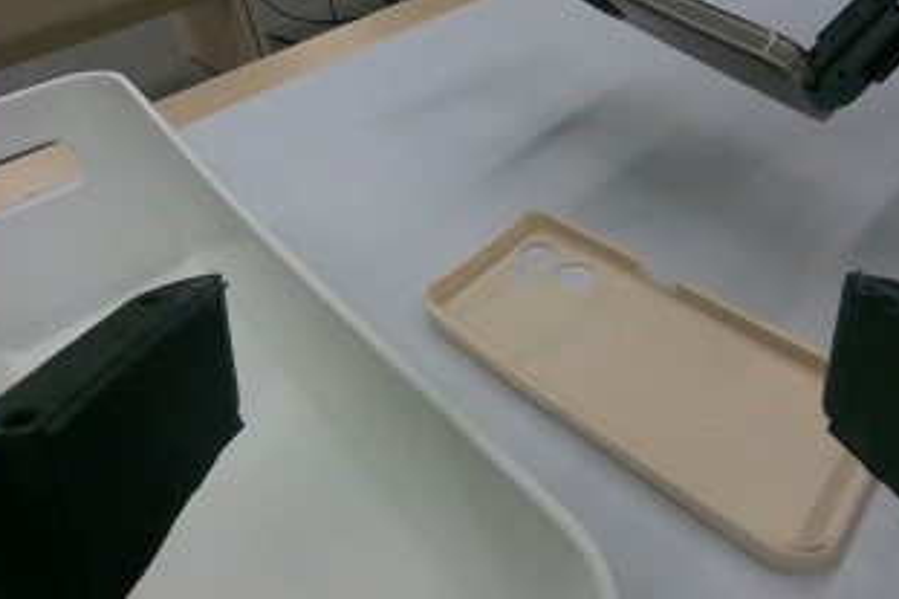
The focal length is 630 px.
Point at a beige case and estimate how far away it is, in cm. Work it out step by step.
Pixel: (686, 386)
Opposite edges: (490, 246), (859, 505)
Apparent size = √((859 − 490)² + (505 − 246)²) = 451 px
Actual size ≈ 17.0 cm
Depth = focal length × actual size / apparent size = 630 × 17.0 / 451 = 23.7 cm
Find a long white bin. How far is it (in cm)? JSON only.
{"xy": [362, 499], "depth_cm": 20.8}
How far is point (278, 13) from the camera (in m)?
2.189
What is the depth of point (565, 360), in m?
0.246
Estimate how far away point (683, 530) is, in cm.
19.5
